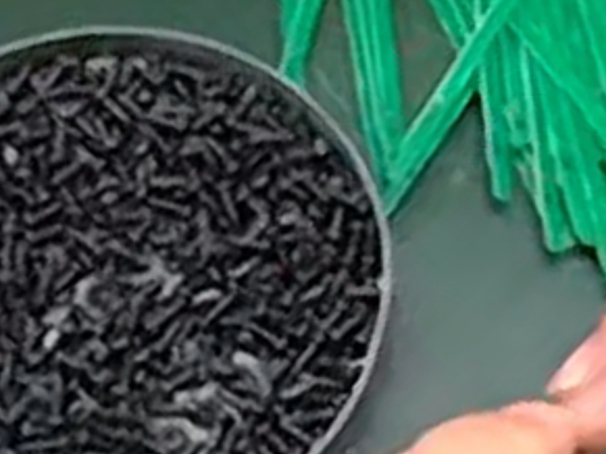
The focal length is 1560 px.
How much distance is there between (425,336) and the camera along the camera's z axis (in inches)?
12.81

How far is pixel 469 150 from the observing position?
0.338 metres

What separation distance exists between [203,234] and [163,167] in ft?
0.058

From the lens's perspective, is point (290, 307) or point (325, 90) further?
point (325, 90)

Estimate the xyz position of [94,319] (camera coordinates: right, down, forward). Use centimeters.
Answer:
(-4.0, 1.8, 30.4)

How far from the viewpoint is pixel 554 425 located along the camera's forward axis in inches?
8.59

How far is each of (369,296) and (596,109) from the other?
71 millimetres

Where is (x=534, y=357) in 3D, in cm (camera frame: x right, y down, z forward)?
(4.6, 2.6, 31.8)

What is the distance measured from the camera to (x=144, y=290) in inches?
12.09

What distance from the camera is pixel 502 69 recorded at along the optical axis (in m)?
0.343

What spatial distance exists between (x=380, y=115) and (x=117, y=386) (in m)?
0.087

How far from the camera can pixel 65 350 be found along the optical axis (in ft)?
0.981

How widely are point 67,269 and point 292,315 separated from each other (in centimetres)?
4.6

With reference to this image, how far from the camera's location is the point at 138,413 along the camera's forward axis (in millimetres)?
296

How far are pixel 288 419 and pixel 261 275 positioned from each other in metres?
0.030

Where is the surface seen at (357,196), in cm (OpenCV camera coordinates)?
(1.1, -0.6, 31.1)

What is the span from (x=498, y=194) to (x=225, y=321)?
6.6 cm

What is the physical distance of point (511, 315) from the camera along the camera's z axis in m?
0.323

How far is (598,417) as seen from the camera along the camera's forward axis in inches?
9.36
